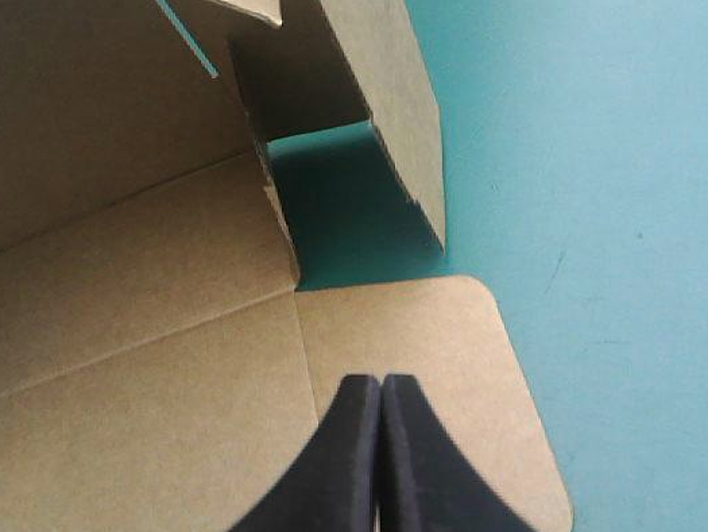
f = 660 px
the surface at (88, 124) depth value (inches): 12
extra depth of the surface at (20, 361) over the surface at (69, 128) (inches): 2
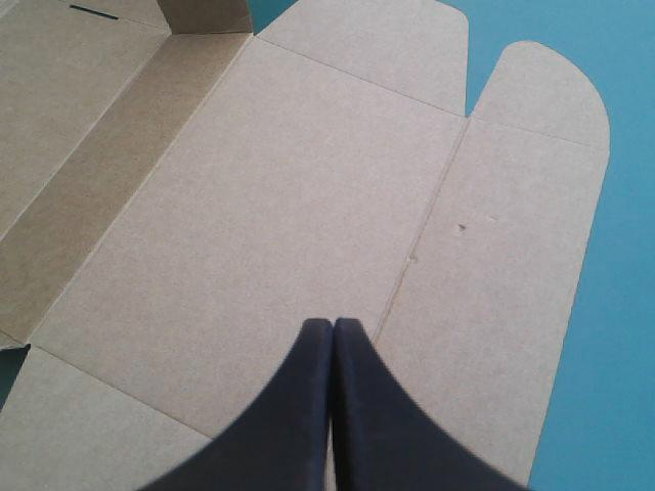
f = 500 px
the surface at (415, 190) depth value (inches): 13
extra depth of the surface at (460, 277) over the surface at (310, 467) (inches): 9
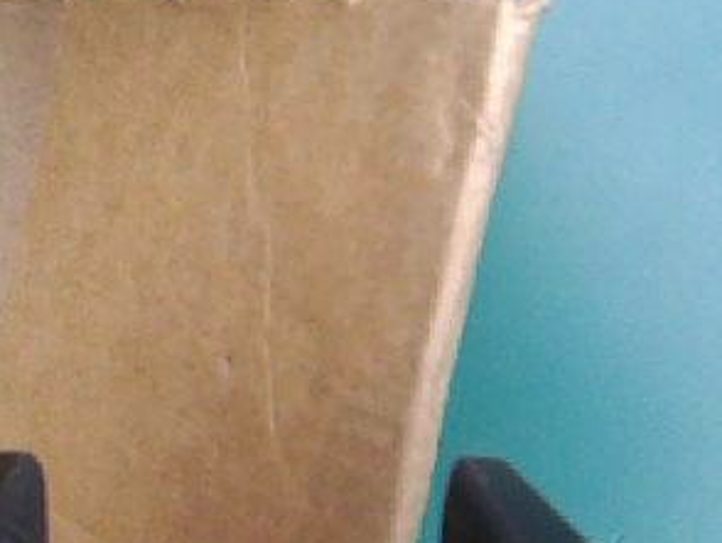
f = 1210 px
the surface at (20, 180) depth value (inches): 10
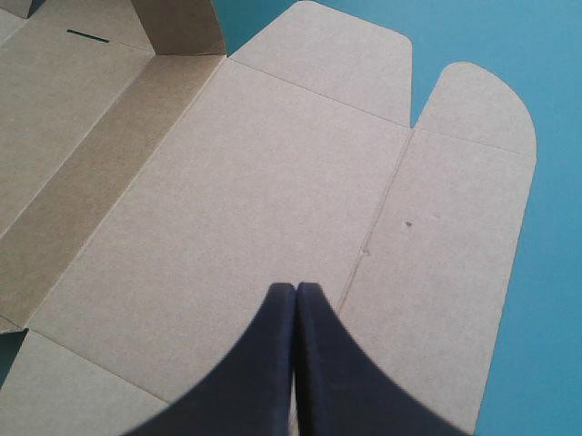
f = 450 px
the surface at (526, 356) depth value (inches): 11
